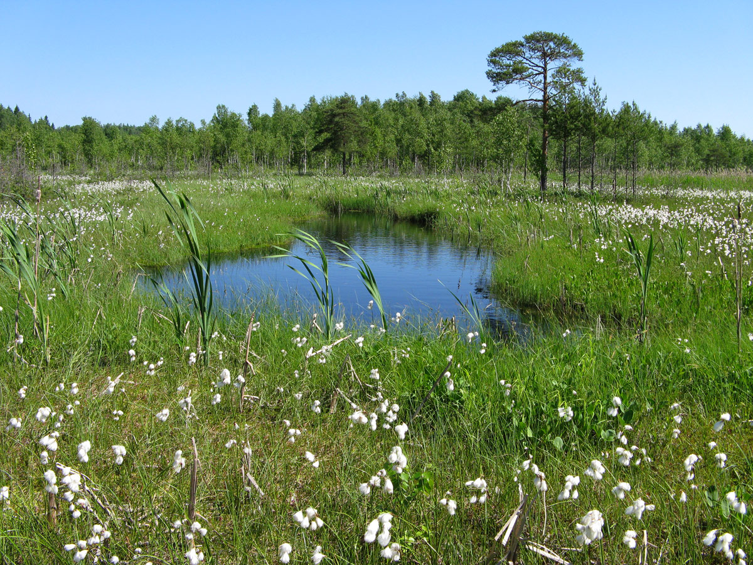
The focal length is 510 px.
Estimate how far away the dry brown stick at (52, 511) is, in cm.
202.0
